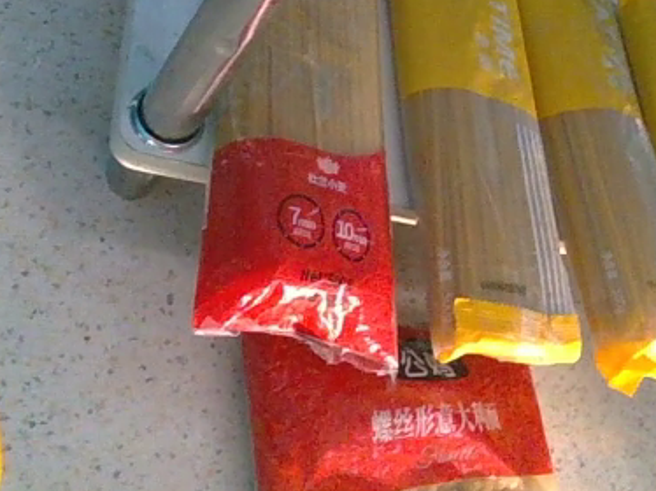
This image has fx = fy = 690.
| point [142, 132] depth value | 10 in |
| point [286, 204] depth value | 10 in |
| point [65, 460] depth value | 11 in |
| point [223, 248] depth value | 10 in |
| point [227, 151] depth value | 10 in |
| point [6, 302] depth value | 11 in |
